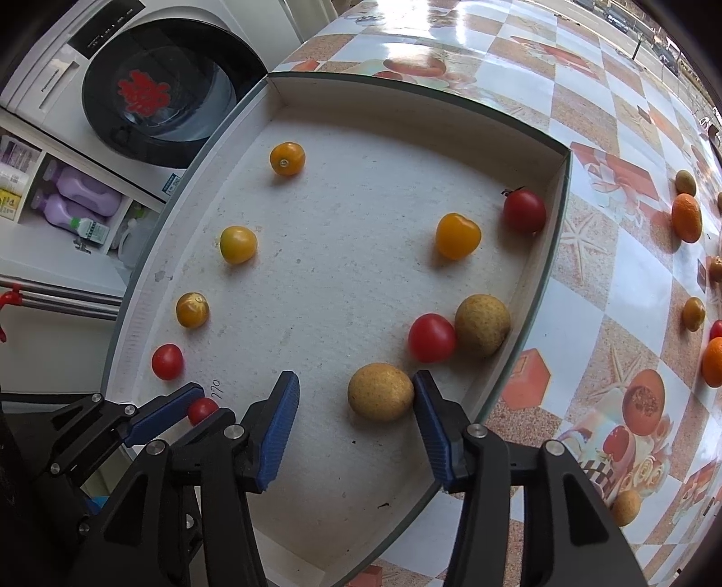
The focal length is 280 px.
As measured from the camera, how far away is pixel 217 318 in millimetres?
153

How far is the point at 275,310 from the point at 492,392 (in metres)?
0.112

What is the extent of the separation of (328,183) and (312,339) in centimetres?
9.0

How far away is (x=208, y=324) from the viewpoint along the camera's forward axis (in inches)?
6.09

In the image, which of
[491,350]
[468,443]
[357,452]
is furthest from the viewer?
[357,452]

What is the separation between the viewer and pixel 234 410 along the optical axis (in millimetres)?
142

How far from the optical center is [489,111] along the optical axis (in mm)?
105

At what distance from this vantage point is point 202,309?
0.145 m

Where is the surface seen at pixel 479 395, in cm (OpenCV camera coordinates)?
(5.1, 3.6, 10.1)

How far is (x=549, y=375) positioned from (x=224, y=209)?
0.222 metres

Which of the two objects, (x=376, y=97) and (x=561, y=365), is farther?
(x=376, y=97)

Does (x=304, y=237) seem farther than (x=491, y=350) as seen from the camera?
Yes

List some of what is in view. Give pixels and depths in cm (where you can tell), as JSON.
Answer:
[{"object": "yellow tomato", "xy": [457, 236], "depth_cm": 11.4}, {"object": "tan longan", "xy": [380, 392], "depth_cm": 10.8}, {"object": "checkered tablecloth", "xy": [609, 181]}]

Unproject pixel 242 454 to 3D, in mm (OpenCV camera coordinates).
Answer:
(-33, 44, 70)

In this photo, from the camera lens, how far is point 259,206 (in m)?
0.160

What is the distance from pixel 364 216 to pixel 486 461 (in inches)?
4.93

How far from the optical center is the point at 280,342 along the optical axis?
0.465 feet

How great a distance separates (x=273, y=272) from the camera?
14.9cm
